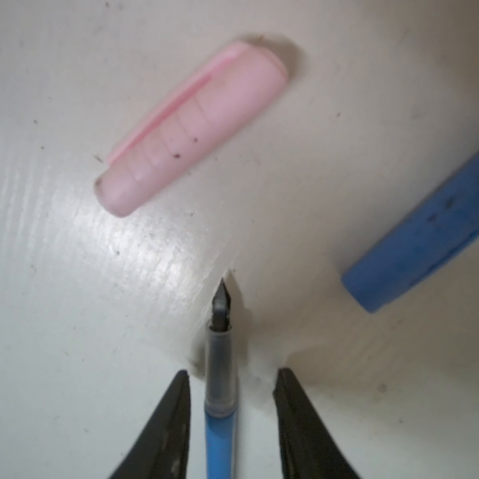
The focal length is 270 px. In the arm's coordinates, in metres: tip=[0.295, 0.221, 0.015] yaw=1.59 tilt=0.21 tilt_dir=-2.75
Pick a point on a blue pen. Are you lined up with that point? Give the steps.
Blue pen: at (220, 355)
Spot straight below the gripper: (230, 382)
Offset right in the picture ≈ -0.004 m
Offset up in the picture ≈ 0.010 m
Picture right, in the arm's axes = (cos(yaw), sin(yaw)) = (cos(1.59), sin(1.59)) = (-0.019, 1.000)
Picture up, in the arm's axes = (-sin(yaw), cos(yaw)) = (-1.000, -0.019)
Move = offset right × picture right + offset up × picture up = -0.004 × (-0.019, 1.000) + 0.010 × (-1.000, -0.019) = (-0.010, -0.004) m
Goal = tip + move = (0.295, 0.221) + (-0.010, -0.004) = (0.285, 0.217) m
Length of the move = √((-0.010)² + (-0.004)²) = 0.011 m
Lined up (within 0.02 m)? 0.011 < 0.02, so yes
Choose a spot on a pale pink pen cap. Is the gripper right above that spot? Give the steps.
Pale pink pen cap: at (228, 92)
Spot straight below the gripper: (230, 382)
Offset right in the picture ≈ 0.001 m
Offset up in the picture ≈ 0.087 m
Picture right, in the arm's axes = (cos(yaw), sin(yaw)) = (cos(1.59), sin(1.59)) = (-0.019, 1.000)
Picture up, in the arm's axes = (-sin(yaw), cos(yaw)) = (-1.000, -0.019)
Move = offset right × picture right + offset up × picture up = 0.001 × (-0.019, 1.000) + 0.087 × (-1.000, -0.019) = (-0.087, -0.001) m
Goal = tip + move = (0.295, 0.221) + (-0.087, -0.001) = (0.208, 0.220) m
Length of the move = √((-0.087)² + (-0.001)²) = 0.087 m
Lined up (within 0.02 m)? 0.087 ≥ 0.02, so no
